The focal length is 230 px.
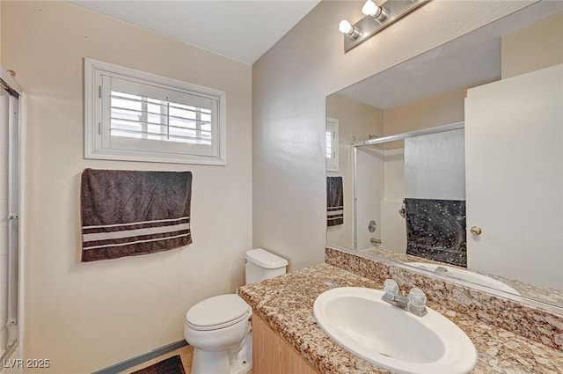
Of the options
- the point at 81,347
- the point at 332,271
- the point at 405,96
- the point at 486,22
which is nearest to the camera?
the point at 486,22

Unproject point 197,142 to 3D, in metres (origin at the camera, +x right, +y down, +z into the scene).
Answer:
(-0.66, -0.35, 1.82)

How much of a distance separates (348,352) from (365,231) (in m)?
0.66

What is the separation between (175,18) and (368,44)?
49.5 inches

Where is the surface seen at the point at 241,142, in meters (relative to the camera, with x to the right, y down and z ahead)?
(-0.35, -0.40, 2.04)

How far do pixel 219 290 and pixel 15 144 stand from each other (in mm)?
1592

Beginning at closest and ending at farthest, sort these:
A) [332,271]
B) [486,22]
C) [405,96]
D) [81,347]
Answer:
[486,22], [405,96], [332,271], [81,347]

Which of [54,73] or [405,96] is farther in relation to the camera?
[54,73]

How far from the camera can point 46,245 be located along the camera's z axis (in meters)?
1.34

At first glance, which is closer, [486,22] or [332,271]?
[486,22]

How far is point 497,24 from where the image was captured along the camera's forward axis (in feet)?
2.42

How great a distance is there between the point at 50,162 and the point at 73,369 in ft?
4.12

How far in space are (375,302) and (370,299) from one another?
0.02 metres

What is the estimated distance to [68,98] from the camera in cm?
140

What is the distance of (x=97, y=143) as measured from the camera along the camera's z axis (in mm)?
1462

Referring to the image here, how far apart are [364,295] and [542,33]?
39.4 inches

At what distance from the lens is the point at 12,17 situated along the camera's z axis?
1.27m

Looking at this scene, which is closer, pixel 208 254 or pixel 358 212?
pixel 358 212

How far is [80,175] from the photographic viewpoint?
1432 mm

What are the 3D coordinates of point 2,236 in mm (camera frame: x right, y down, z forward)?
(-1469, 259, 1217)

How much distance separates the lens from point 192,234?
5.90 ft

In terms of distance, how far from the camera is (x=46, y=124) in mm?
1348

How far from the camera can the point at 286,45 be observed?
1.65m
